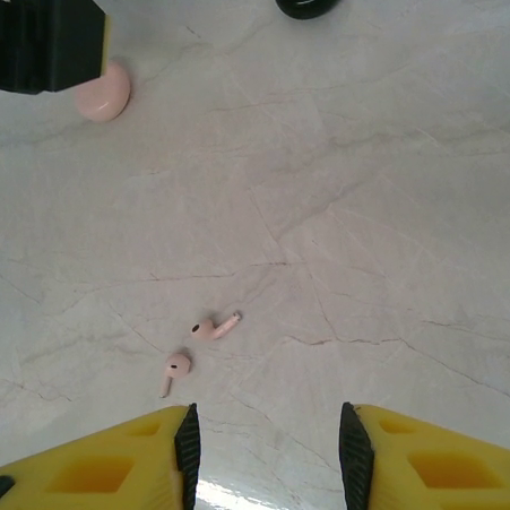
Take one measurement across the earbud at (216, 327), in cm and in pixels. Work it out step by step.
Real size ~ 3.0 cm
Opposite edges: (191, 333), (237, 323)
Apparent size = sqrt((237 - 191)**2 + (333 - 323)**2) = 47 px
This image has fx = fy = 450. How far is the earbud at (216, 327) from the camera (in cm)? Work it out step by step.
Depth = focal length * real size / apparent size = 450 * 3.0 / 47 = 28.7 cm
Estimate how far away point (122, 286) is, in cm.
32.8
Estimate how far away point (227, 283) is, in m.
0.295
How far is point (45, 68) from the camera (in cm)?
24.3
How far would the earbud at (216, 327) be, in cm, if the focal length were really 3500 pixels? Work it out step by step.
Depth = focal length * real size / apparent size = 3500 * 3.0 / 47 = 223.4 cm
